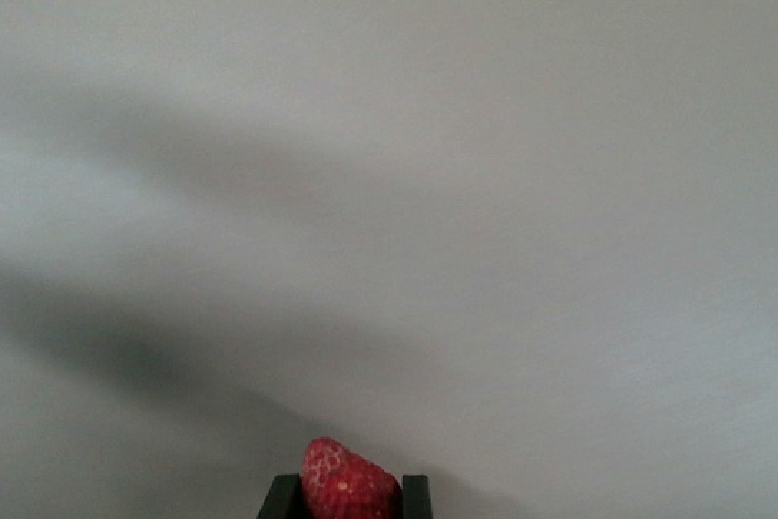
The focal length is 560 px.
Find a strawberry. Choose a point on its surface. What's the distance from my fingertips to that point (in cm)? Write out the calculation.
Where the fingertips would meet: at (351, 505), depth ≈ 16.4 cm
Strawberry: at (353, 502), depth ≈ 14.2 cm
Ahead = object depth − fingertip depth = 14.2 − 16.4 = -2.2 cm
Right of the fingertips ≈ 0.2 cm
Down from the fingertips ≈ -0.9 cm
Distance = √(ahead² + right² + down²) = √((-2.2)² + 0.2² + (-0.9)²) = 2.4 cm
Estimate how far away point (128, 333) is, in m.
0.241
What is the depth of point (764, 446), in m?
0.194
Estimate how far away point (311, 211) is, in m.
0.231
